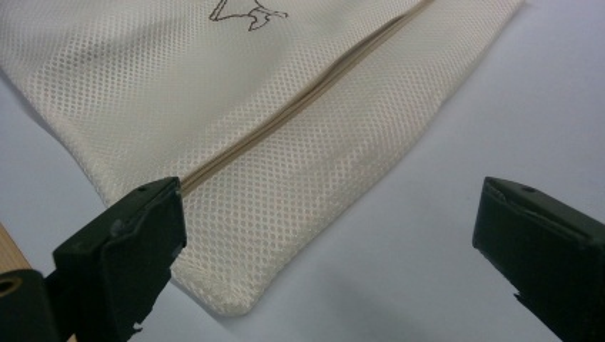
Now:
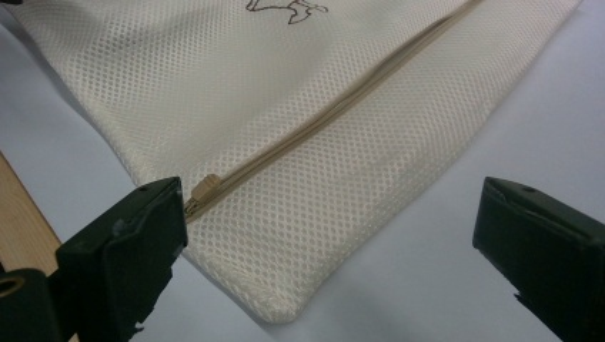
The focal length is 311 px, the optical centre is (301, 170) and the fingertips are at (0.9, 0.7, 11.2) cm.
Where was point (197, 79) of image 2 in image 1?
[160, 88]
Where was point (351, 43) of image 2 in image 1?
[307, 45]
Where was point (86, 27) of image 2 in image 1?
[46, 44]
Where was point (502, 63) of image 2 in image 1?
[453, 55]
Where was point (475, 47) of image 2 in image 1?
[427, 42]
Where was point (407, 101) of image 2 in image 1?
[361, 96]
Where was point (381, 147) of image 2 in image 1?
[335, 141]
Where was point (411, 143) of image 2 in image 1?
[364, 135]
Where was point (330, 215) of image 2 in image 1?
[284, 209]
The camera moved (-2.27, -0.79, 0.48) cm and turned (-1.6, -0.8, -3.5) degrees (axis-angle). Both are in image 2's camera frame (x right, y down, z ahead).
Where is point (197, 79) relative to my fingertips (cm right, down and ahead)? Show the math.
Match in image 1: (160, 88)
Lens distortion: small
Without the rotation = (160, 88) rotated by (1.6, 0.8, 3.5) degrees = (170, 71)
Disparity in x = 170 - 197 = -27 px
Pixels from centre = 170 - 301 = -131 px
Depth = (focal length × move right - pixels from centre × move ahead) / disparity = (311 × (-2.27) - (-131) × 0.48) / (-27) = (-705.97 - (-62.88)) / (-27) = -643.09 / (-27) = 23.8 cm
Right of the camera = (x - centre x) × depth / focal length = (197 - 301) × 23.8 / 311 = -8.0 cm
Down from the camera = (y - centre y) × depth / focal length = (79 - 170) × 23.8 / 311 = -7.0 cm
Offset = (right, down, depth) - fingertips = (-8.0, -7.0, 23.8) - (0.9, 0.7, 11.2) = (-8.9, -7.7, 12.6) cm
Would the fingertips close on that exact spot? no
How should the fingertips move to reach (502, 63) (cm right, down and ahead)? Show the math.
Match in image 1: (453, 55)
Lens distortion: small
Without the rotation = (453, 55) rotated by (1.6, 0.8, 3.5) degrees = (467, 54)
Disparity in x = 467 - 502 = -35 px
Pixels from centre = 467 - 301 = 166 px
Depth = (focal length × move right - pixels from centre × move ahead) / disparity = (311 × (-2.27) - 166 × 0.48) / (-35) = (-705.97 - 79.68) / (-35) = -785.65 / (-35) = 22.4 cm
Right of the camera ≈ 14.6 cm
Down from the camera ≈ -7.9 cm
Offset = (right, down, depth) - fingertips = (14.6, -7.9, 22.4) - (0.9, 0.7, 11.2) = (13.7, -8.6, 11.2) cm
Would the fingertips close on that exact spot? no
